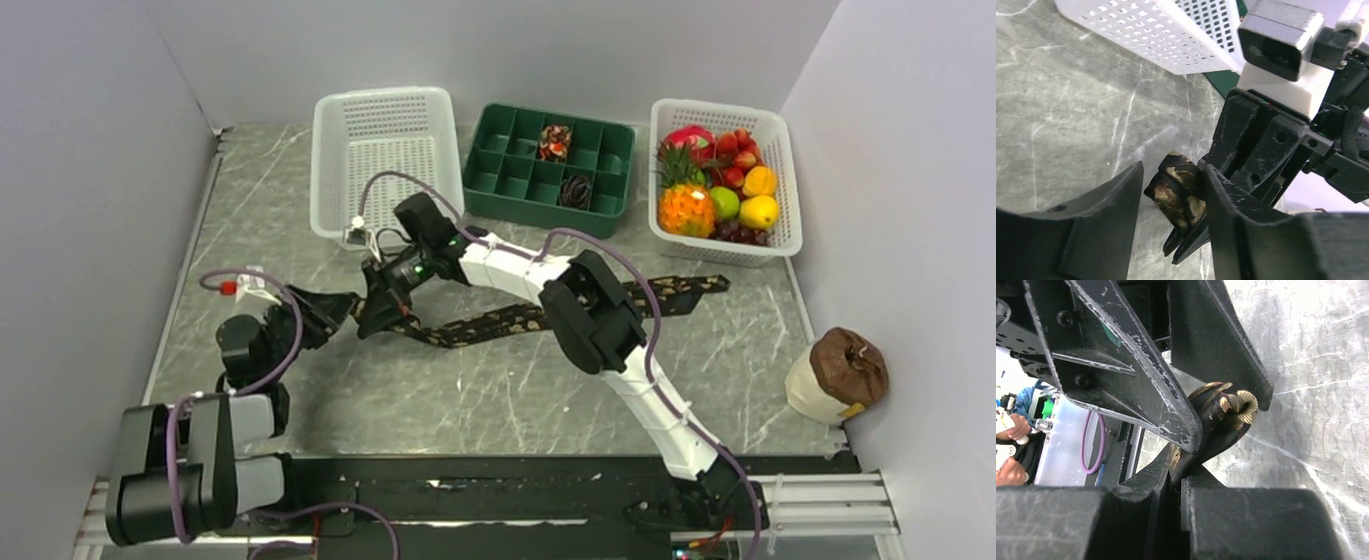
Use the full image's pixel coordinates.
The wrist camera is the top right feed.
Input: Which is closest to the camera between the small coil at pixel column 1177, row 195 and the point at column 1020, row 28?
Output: Of the small coil at pixel column 1177, row 195 and the point at column 1020, row 28, the camera is closer to the small coil at pixel column 1177, row 195.
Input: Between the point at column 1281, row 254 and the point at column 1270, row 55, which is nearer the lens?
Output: The nearer to the camera, of the point at column 1270, row 55 and the point at column 1281, row 254, is the point at column 1281, row 254.
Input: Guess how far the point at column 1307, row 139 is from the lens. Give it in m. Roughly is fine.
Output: The photo places the point at column 1307, row 139 at a depth of 0.15 m.
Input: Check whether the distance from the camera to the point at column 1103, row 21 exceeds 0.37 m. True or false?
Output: false
